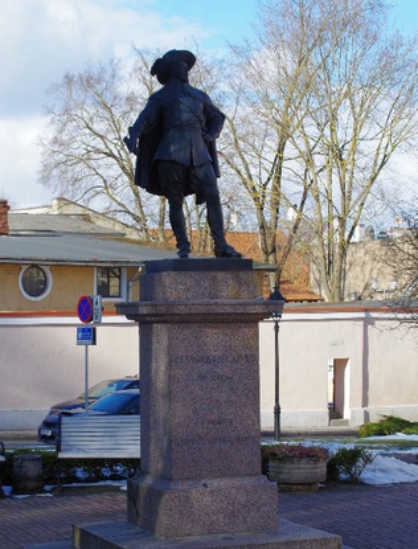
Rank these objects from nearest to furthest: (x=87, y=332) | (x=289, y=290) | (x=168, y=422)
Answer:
1. (x=168, y=422)
2. (x=87, y=332)
3. (x=289, y=290)

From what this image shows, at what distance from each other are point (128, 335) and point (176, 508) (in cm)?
2100

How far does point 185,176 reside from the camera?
988 cm

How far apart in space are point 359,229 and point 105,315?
22.5 meters

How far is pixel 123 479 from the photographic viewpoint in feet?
50.1

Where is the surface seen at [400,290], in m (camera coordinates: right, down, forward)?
(3.53, 0.30, 21.06)

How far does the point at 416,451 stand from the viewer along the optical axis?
21.1m

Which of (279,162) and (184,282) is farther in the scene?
(279,162)

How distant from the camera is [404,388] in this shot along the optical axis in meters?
32.9

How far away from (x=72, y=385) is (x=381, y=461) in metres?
13.6

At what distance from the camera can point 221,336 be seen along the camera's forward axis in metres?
9.27

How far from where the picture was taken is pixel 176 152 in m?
9.74

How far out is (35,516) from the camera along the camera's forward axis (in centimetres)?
1267

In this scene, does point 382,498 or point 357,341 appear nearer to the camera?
point 382,498

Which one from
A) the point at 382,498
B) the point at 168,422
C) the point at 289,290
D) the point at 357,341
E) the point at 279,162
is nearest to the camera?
the point at 168,422

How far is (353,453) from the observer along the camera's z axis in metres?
15.7

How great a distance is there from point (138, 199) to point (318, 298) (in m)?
10.5

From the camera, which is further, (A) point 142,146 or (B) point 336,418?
(B) point 336,418

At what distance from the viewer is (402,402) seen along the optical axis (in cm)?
3285

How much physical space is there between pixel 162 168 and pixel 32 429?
1971cm

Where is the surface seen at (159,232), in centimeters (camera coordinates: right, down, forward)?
(-220, -188, 5046)

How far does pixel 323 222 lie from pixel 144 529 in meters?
38.3

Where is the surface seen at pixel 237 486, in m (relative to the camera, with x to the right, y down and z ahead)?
(0.23, 1.72, 9.15)
